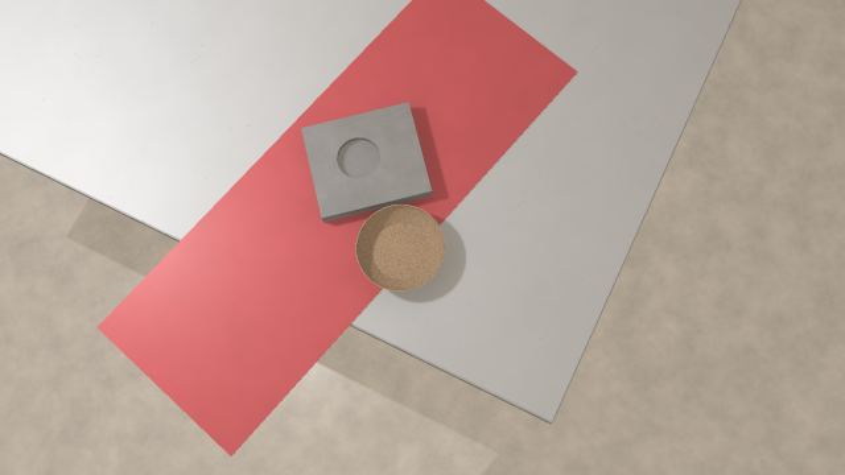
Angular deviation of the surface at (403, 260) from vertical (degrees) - 90°
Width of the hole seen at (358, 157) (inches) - 2.1 in
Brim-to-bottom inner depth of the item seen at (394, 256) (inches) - 0.8 in
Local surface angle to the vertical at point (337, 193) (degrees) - 90°
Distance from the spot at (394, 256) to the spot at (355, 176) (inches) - 4.5 in
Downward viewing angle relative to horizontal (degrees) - 76°
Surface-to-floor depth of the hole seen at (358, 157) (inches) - 0.3 in
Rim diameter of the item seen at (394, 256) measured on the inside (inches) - 4.2 in
